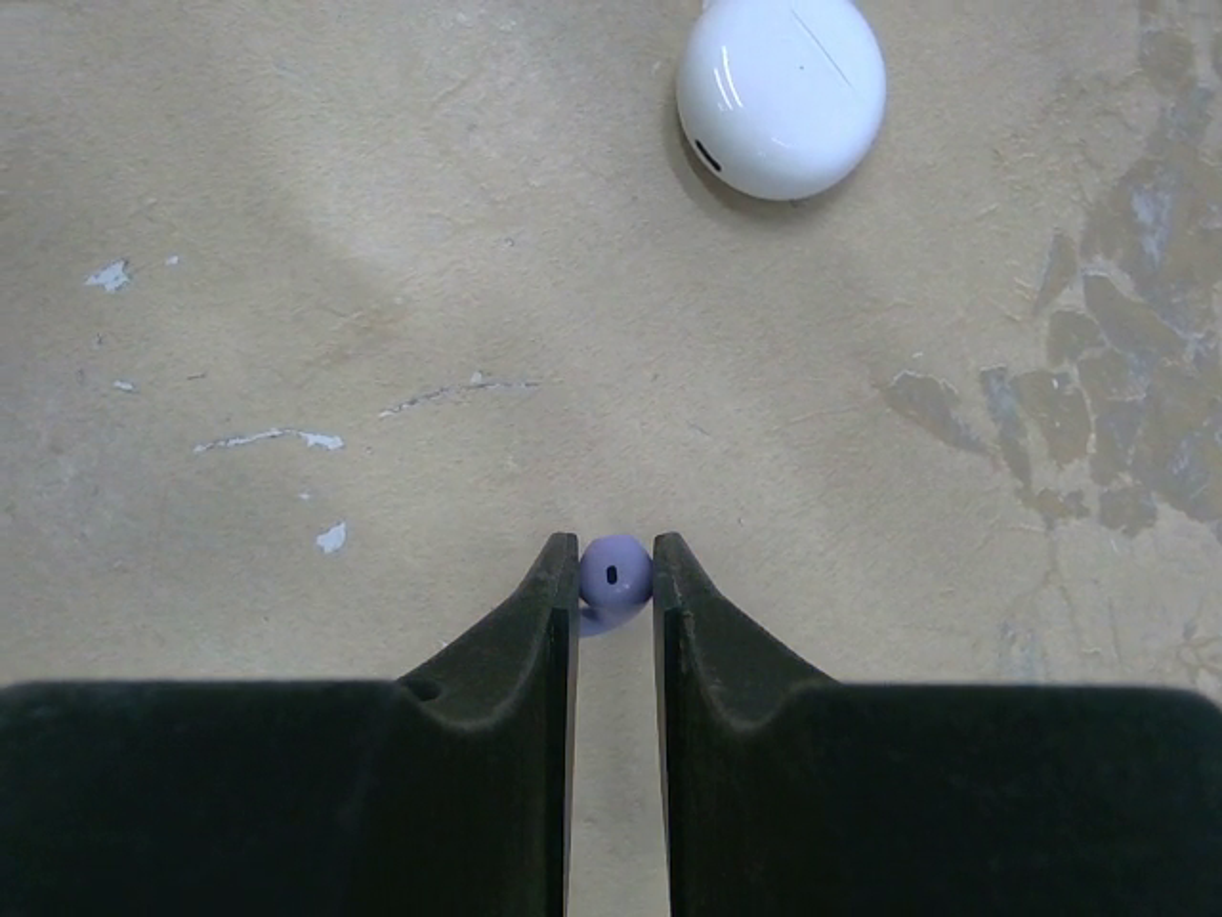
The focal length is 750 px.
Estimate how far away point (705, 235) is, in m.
0.183
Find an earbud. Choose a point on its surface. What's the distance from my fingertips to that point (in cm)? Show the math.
Where the fingertips would meet: at (617, 548), depth ~ 15.0 cm
Earbud: at (783, 77), depth ~ 16.5 cm
Forward = object depth - fingertip depth = 16.5 - 15.0 = 1.5 cm
Right of the fingertips ~ 3.7 cm
Down from the fingertips ~ -10.2 cm
Total distance = sqrt(forward**2 + right**2 + down**2) = sqrt(1.5**2 + 3.7**2 + (-10.2)**2) = 11.0 cm
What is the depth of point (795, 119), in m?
0.166
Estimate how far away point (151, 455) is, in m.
0.159
